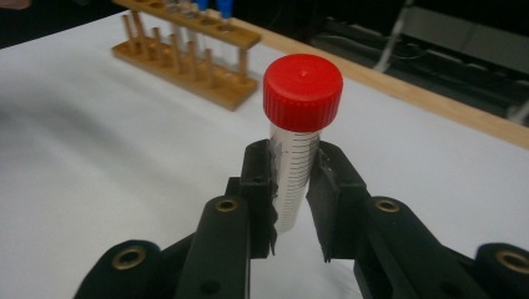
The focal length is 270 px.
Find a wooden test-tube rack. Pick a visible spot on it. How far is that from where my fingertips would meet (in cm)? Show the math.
Where the fingertips would meet: at (285, 165), depth ≈ 11.2 cm
Wooden test-tube rack: at (225, 85), depth ≈ 38.8 cm
Forward = object depth - fingertip depth = 38.8 - 11.2 = 27.6 cm
Right of the fingertips ≈ -6.4 cm
Down from the fingertips ≈ -9.8 cm
Total distance = sqrt(forward^2 + right^2 + down^2) = sqrt(27.6^2 + (-6.4)^2 + (-9.8)^2) = 30.0 cm
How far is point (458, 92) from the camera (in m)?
1.585
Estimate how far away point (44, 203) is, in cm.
25.8
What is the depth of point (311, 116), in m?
0.066
